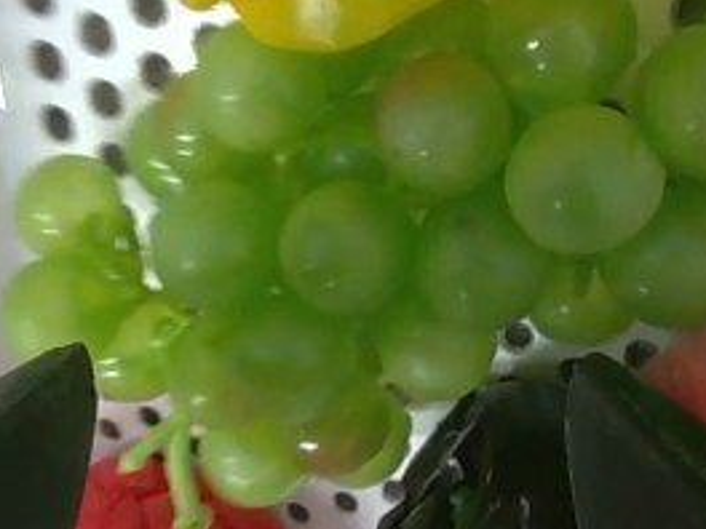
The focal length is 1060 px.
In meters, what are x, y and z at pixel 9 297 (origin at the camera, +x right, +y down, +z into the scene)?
(-0.054, 0.005, 0.164)

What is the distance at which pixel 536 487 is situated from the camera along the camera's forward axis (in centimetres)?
15.4

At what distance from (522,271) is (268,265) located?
0.034 meters

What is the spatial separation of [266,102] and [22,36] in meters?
0.069

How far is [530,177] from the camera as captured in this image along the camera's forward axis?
126 mm

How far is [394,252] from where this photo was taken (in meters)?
0.138

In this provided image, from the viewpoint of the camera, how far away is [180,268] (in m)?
0.147

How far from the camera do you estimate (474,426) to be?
0.170m

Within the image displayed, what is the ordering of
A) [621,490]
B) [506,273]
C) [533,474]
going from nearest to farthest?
[621,490] < [506,273] < [533,474]

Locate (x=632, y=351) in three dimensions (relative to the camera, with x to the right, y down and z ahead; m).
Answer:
(0.041, 0.013, 0.155)

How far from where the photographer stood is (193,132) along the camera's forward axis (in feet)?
0.469

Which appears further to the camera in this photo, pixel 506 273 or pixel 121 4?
pixel 121 4

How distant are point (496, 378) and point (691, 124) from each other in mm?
73

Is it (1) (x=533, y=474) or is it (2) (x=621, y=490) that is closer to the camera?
(2) (x=621, y=490)

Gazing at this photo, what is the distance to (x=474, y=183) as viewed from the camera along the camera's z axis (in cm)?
13.2

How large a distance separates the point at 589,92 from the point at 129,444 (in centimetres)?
13.8

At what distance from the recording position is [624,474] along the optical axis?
0.370 feet

